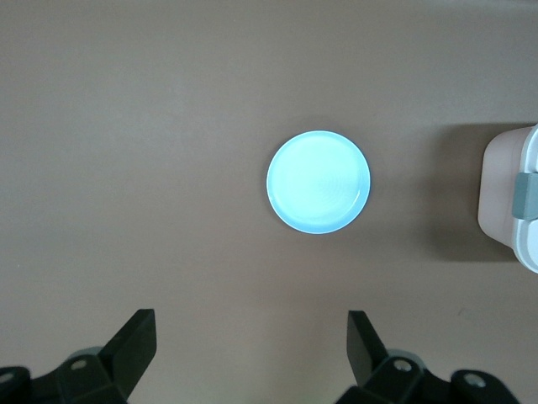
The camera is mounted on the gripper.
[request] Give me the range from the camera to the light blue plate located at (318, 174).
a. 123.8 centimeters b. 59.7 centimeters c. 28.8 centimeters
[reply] b
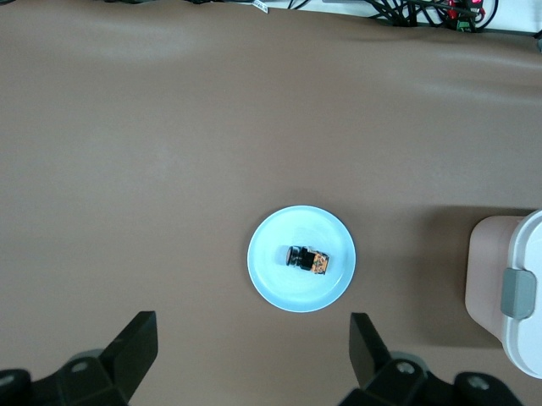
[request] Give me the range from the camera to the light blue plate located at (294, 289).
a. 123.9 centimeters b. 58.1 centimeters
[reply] b
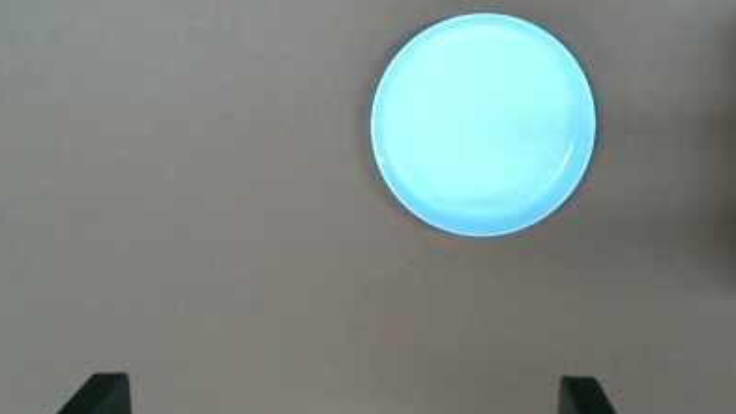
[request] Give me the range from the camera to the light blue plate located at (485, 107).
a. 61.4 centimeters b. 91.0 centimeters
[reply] a
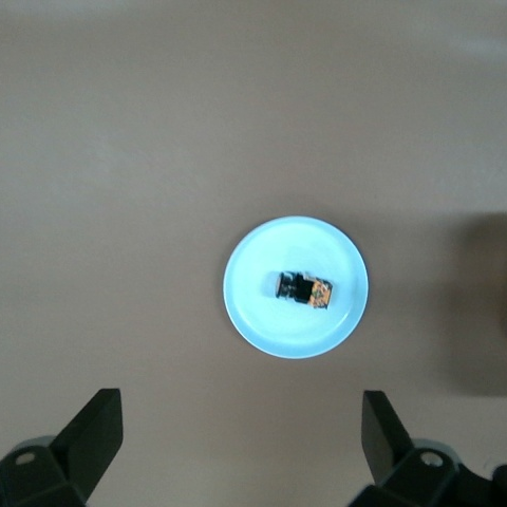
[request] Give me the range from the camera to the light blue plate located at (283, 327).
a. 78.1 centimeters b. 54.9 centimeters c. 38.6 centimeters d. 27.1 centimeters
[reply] b
